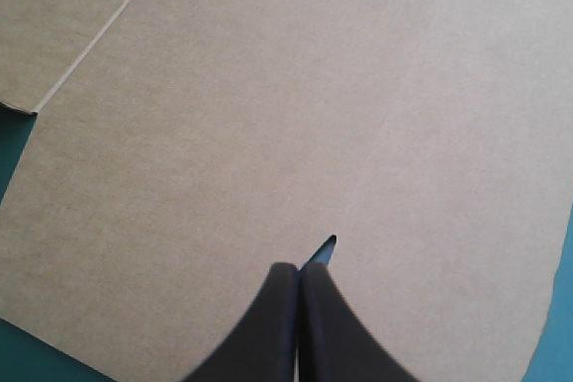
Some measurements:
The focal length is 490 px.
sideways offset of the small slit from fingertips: 1.4cm right
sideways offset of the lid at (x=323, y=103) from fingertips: 1.5cm right
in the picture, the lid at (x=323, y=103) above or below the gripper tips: above
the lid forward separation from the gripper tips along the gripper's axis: 16.3cm
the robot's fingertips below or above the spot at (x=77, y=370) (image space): above
